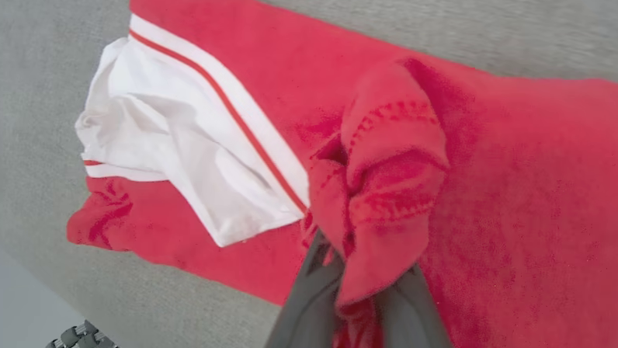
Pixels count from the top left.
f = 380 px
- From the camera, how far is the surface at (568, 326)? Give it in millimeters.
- 138 mm
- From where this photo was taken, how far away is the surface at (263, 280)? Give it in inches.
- 8.1 in
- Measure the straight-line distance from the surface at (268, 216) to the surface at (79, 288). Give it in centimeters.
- 20.7 cm
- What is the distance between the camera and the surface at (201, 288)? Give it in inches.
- 9.8 in
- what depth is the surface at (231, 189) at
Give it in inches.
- 7.3 in
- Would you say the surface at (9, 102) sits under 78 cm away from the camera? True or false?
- true
